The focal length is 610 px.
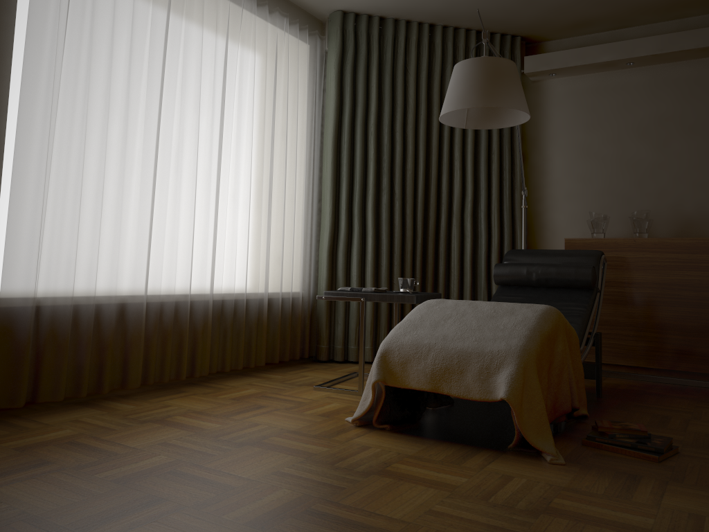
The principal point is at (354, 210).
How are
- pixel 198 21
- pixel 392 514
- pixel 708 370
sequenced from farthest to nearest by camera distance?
pixel 708 370 → pixel 198 21 → pixel 392 514

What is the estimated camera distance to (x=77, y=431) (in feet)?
7.54

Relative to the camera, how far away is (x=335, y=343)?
4181 mm

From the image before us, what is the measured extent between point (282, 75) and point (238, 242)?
1.17m

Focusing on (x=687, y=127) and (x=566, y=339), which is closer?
(x=566, y=339)

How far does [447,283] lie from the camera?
178 inches

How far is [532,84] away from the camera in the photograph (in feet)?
15.9

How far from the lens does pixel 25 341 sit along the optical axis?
248 centimetres

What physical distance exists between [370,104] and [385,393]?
8.00ft

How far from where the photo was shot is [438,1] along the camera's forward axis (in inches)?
164

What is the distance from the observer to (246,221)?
12.0 feet

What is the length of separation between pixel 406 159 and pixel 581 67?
146cm

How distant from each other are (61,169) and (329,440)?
1623mm

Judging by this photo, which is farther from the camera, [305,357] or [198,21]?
[305,357]

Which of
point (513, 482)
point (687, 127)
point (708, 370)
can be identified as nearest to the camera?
point (513, 482)

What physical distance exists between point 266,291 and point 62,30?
72.4 inches

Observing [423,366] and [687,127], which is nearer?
[423,366]

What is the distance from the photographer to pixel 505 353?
7.30ft

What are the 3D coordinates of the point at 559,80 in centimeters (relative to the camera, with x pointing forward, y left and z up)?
(474, -159, 101)

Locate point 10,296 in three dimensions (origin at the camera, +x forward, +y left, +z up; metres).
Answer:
(2.47, 1.39, -0.35)

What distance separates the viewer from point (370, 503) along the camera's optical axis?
5.49 ft

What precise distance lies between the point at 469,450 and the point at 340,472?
0.54m

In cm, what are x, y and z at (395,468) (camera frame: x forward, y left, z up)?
(197, -13, -83)
